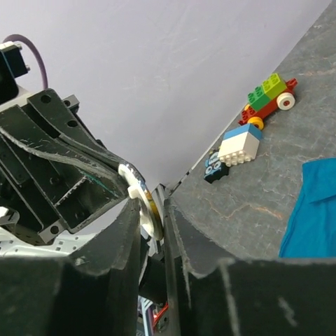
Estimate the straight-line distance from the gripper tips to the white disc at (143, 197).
Approx. 0.2 in
